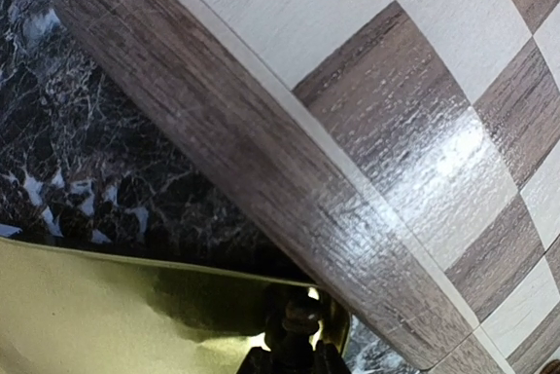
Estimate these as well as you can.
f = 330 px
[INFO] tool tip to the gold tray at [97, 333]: 3 in.
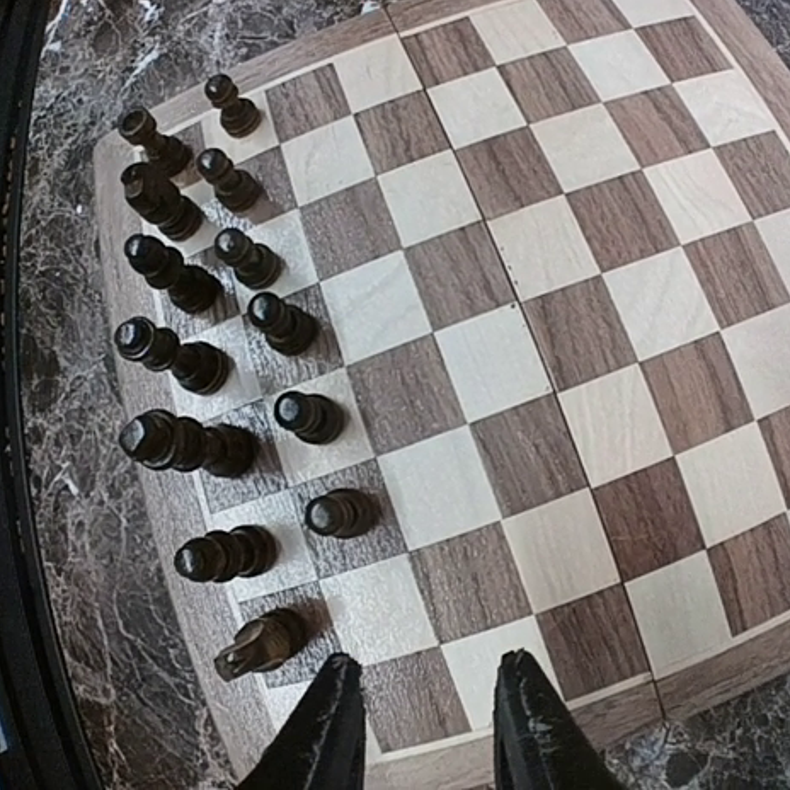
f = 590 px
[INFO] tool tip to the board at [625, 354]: 5 in.
